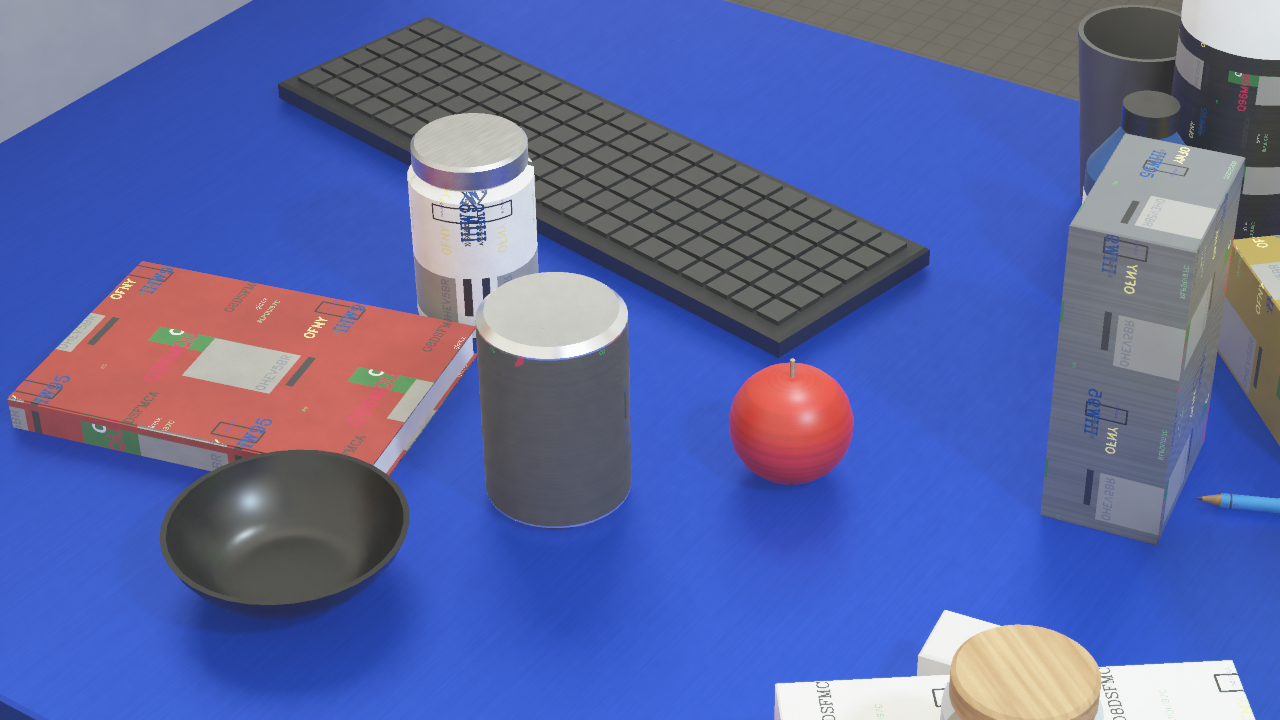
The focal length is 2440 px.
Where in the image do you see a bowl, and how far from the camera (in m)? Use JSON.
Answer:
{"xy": [285, 532], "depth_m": 1.212}

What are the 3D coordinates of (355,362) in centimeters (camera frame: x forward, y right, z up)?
(130.6, -15.2, -0.1)

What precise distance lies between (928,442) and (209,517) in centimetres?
37.0

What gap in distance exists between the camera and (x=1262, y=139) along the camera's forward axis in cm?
131.3

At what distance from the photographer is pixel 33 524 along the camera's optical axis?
1227 mm

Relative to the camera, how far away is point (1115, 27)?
1442 millimetres

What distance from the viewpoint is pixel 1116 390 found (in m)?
1.161

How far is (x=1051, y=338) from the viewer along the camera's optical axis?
135.0 centimetres

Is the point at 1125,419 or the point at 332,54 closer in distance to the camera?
the point at 1125,419

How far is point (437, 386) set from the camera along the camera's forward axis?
1.301 metres

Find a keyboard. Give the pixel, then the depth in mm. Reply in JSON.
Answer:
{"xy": [626, 186], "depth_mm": 1458}

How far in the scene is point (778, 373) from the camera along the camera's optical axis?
1.226 m

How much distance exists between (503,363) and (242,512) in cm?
15.8

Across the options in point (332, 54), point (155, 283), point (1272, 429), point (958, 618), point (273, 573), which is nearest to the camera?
point (958, 618)

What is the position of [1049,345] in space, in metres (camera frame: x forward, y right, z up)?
(1.344, 0.225, 0.008)

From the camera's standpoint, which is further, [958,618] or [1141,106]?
[1141,106]

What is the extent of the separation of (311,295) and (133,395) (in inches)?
4.95

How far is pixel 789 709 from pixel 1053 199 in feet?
1.723

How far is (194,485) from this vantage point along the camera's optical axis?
119.7 cm
